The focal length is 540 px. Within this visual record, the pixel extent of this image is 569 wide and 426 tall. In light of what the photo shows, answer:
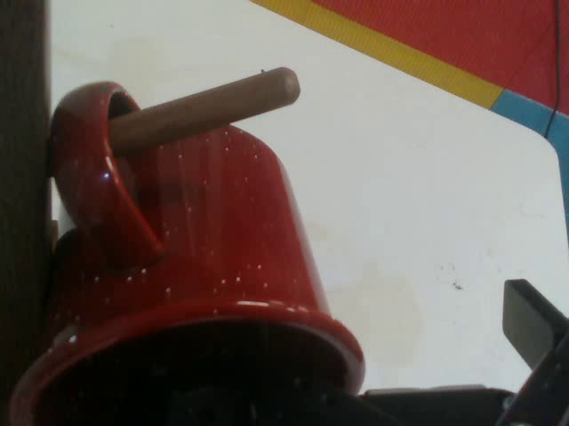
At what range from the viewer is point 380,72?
1.573ft

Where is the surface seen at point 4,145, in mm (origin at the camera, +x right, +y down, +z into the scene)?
(-60, -14, 117)

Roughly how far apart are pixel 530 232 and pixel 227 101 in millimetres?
335

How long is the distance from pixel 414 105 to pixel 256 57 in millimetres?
141

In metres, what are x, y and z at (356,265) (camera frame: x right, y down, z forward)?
(0.043, 0.033, 0.328)

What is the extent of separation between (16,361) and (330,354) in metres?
0.105

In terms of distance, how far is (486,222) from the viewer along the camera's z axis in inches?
15.39

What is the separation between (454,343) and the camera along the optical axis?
1.027 feet

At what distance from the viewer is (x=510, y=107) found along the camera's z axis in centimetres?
75.3

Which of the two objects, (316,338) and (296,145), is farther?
(296,145)

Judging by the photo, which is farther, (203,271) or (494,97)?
(494,97)

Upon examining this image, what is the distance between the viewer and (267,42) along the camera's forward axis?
456 mm

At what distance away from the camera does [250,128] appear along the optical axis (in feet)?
1.247

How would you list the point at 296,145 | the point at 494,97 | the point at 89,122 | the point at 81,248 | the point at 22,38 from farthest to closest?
1. the point at 494,97
2. the point at 296,145
3. the point at 81,248
4. the point at 89,122
5. the point at 22,38

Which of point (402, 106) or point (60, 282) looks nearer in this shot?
point (60, 282)

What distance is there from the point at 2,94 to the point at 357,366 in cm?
11.5

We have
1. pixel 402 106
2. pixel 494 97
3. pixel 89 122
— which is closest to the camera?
pixel 89 122

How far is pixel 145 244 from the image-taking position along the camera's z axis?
13.6 cm

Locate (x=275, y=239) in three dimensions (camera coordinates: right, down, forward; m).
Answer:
(-0.003, 0.008, 0.159)

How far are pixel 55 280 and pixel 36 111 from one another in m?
0.057

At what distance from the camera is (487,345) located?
1.045ft

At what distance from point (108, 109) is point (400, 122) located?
1.106 ft

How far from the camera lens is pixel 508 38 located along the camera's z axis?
0.690 m
